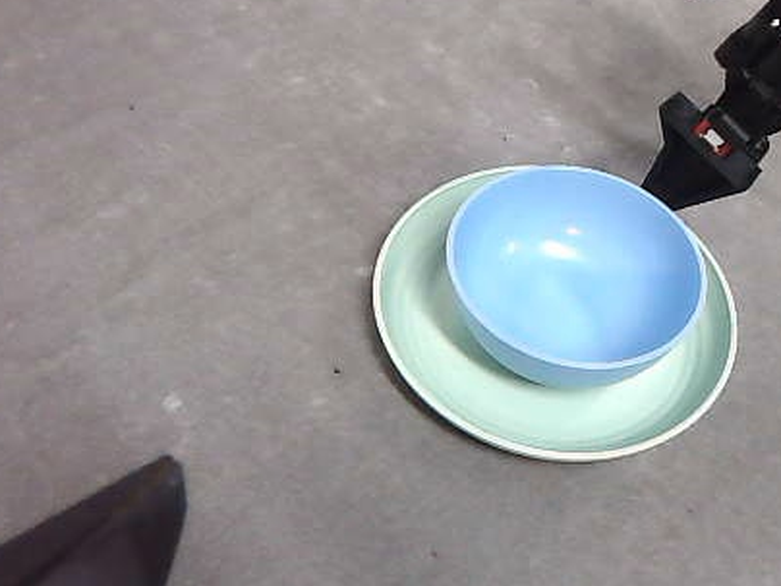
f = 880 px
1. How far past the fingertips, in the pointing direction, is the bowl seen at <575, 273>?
14.6 inches
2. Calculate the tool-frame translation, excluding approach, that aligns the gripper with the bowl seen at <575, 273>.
1.4 inches to the right and 4.4 inches down
